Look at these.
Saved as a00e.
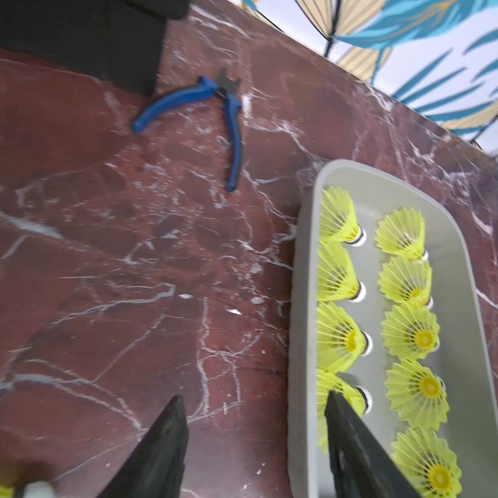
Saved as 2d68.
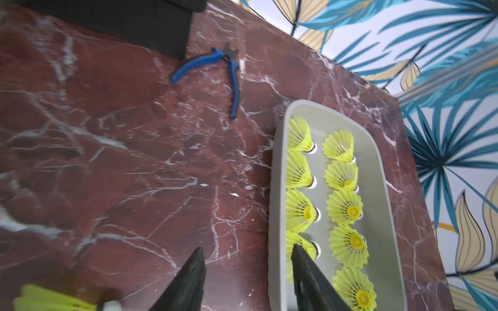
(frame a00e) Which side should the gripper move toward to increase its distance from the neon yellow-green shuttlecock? Left.
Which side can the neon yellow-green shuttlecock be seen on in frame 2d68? Right.
